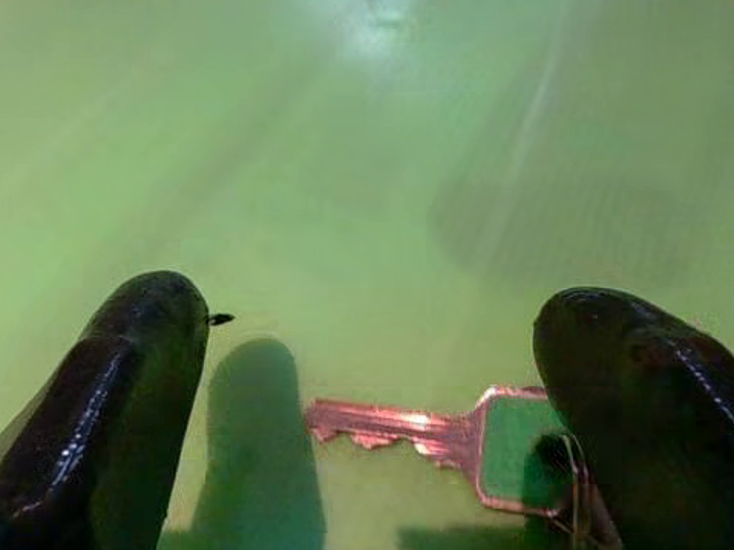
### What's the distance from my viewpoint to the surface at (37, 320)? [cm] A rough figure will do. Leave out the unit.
14

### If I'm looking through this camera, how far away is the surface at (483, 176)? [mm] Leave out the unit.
159

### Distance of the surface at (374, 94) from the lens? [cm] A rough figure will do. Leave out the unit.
18

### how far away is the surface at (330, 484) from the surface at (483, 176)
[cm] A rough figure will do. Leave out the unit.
9

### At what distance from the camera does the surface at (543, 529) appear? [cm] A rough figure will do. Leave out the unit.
10

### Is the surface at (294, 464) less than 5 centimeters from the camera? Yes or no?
no

